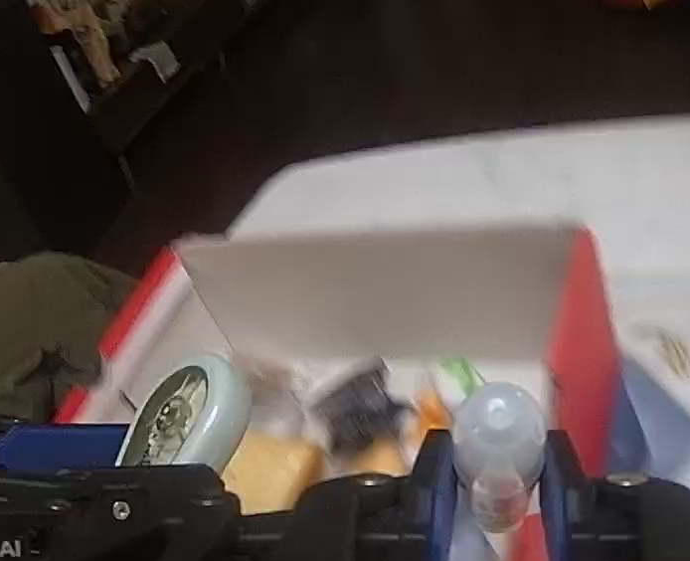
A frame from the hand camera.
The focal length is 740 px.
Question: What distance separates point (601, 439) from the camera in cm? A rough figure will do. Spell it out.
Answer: Thirty-six centimetres.

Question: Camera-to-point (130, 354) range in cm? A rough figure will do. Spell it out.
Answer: Forty-five centimetres.

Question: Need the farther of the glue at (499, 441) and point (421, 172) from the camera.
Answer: Point (421, 172).

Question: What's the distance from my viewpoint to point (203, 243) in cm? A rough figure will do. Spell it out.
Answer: Forty-seven centimetres.

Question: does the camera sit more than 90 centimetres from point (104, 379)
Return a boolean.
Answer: False

